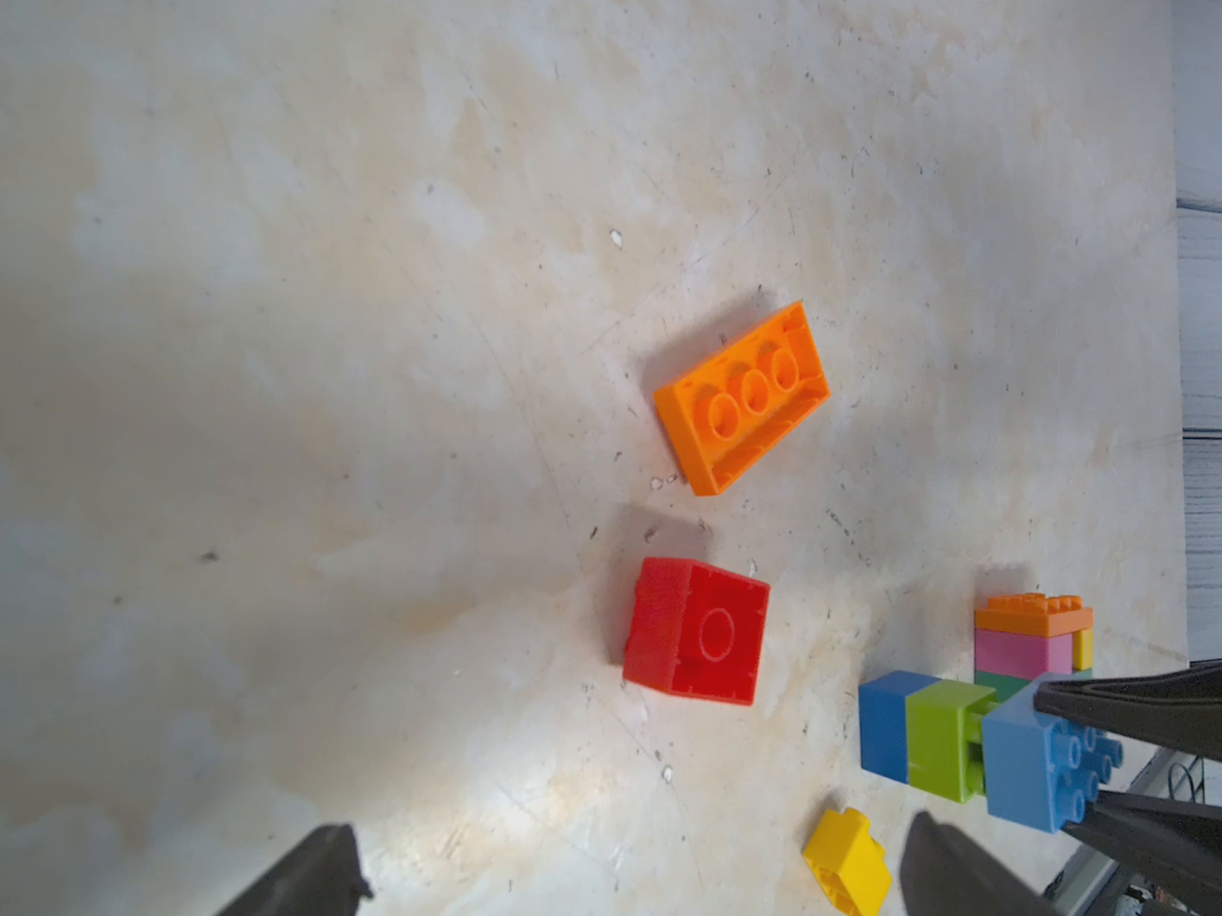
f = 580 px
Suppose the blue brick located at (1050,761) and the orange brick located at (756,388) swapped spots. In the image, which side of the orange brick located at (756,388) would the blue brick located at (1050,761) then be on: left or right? Left.
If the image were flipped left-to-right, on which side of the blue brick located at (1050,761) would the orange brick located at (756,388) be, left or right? Right.
